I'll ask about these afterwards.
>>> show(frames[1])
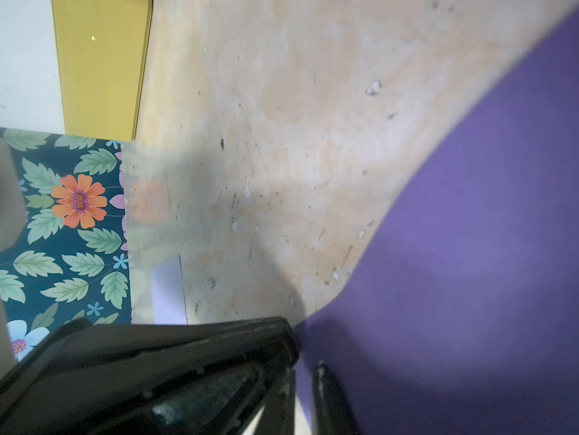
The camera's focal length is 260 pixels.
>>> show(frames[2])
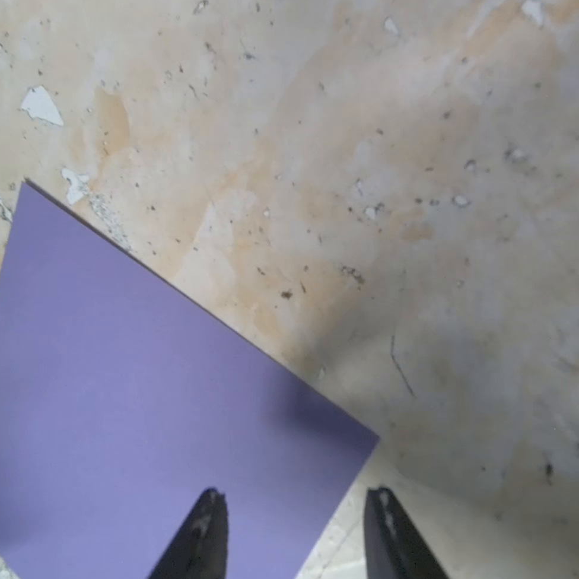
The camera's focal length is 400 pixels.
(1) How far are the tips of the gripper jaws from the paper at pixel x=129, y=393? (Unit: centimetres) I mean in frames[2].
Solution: 7.0 cm
